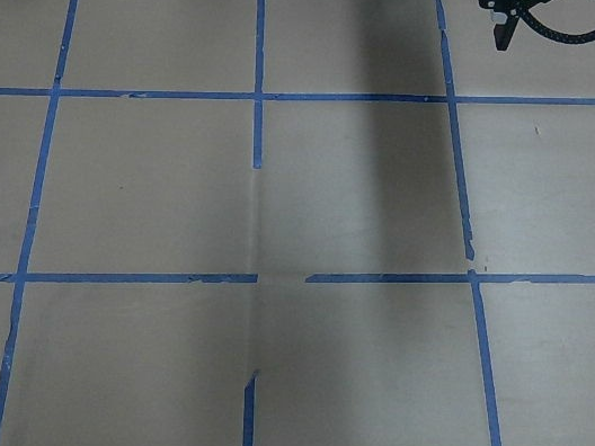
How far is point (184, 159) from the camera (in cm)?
92.2
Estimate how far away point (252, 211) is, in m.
0.891
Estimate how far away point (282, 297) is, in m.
0.837
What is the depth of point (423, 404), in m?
0.795
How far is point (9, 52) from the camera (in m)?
0.986
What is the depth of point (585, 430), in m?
0.788
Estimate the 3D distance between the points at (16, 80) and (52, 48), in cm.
6.3
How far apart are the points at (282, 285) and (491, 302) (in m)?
0.228
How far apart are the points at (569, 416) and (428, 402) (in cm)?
14.4
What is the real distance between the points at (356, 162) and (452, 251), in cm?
15.3
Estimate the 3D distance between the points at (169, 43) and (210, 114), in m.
0.121
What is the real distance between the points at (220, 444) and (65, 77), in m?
0.485
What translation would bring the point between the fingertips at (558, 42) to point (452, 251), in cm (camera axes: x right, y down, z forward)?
-3.4, 19.2, 27.7
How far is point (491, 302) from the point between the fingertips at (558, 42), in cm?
35.1
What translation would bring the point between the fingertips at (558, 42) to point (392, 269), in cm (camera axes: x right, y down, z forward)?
-10.2, 21.0, 26.4
